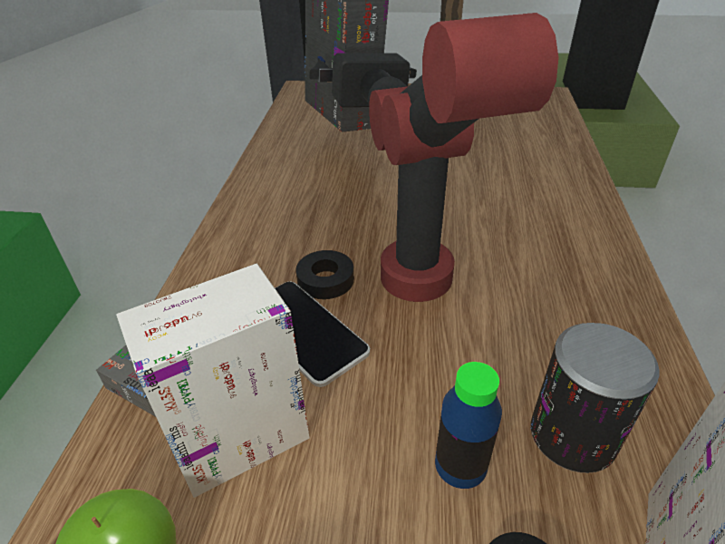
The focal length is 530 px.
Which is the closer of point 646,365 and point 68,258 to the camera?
point 646,365

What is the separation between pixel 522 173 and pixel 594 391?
1.671 feet

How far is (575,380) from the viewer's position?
0.38m

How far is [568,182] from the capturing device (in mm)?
796

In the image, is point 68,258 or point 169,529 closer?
point 169,529

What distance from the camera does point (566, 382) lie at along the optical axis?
0.39 m

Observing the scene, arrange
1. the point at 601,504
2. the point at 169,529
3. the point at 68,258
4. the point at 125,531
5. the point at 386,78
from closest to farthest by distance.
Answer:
1. the point at 125,531
2. the point at 169,529
3. the point at 601,504
4. the point at 386,78
5. the point at 68,258

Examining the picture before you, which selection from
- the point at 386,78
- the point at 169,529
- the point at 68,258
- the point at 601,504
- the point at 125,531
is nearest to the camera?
the point at 125,531

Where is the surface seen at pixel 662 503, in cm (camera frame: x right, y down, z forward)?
(21.9, 16.9, 38.4)

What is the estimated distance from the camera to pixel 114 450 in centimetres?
46.6

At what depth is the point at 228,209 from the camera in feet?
2.48

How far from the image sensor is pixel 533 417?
0.46 meters

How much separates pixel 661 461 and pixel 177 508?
1.330ft

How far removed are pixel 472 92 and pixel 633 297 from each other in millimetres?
384

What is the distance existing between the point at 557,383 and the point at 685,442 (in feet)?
0.30

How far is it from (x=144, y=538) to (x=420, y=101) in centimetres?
38.2

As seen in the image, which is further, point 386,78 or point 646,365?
point 386,78

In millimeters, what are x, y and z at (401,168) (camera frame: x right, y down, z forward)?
(39, -103, 523)

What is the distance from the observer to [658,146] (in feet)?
6.75

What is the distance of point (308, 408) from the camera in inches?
19.52

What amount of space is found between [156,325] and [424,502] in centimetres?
25.1

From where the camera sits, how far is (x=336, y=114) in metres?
0.81

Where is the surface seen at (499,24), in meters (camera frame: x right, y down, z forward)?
(0.089, -0.160, 0.340)
